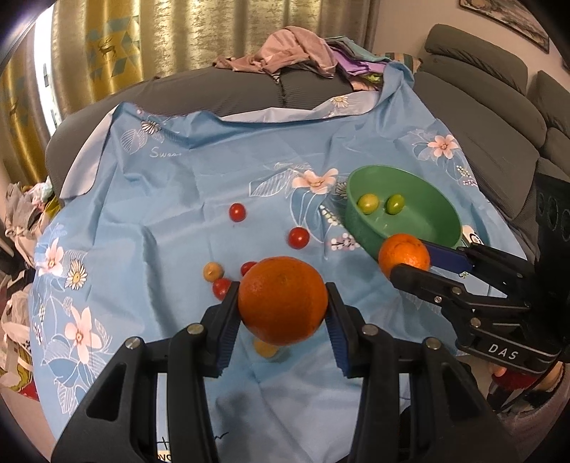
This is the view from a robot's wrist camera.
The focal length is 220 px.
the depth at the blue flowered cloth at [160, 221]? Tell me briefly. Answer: 0.307 m.
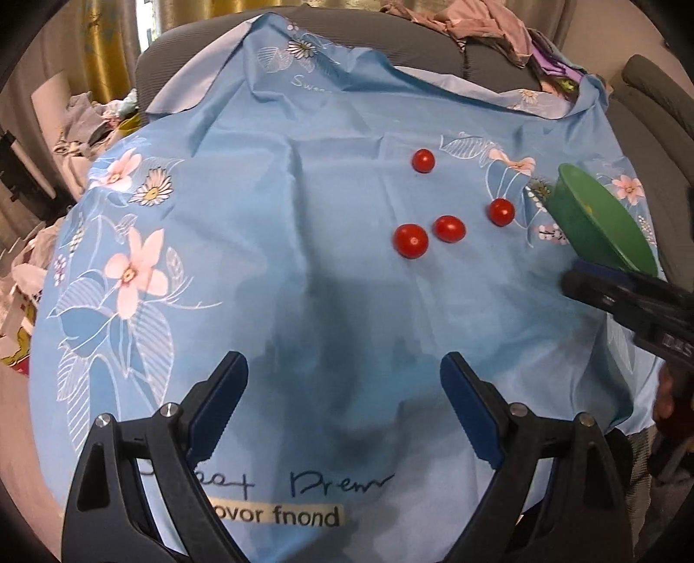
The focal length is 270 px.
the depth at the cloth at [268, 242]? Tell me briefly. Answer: 0.196 m.
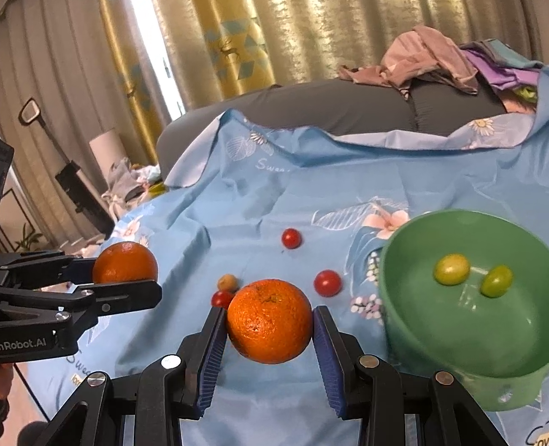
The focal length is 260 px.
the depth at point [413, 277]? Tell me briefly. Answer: 0.253 m.
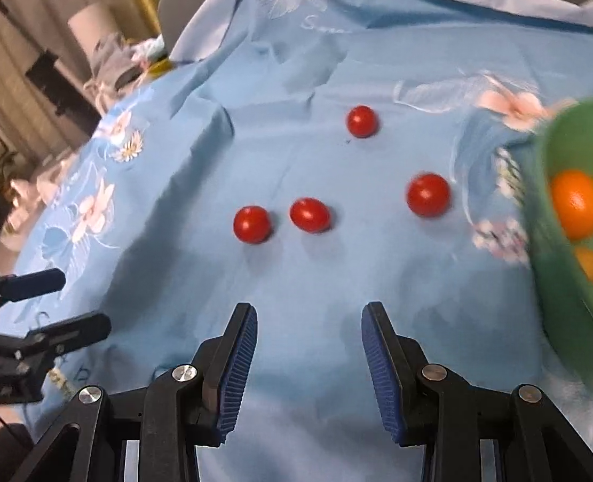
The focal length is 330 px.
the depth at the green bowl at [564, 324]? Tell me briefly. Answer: 0.106 m.
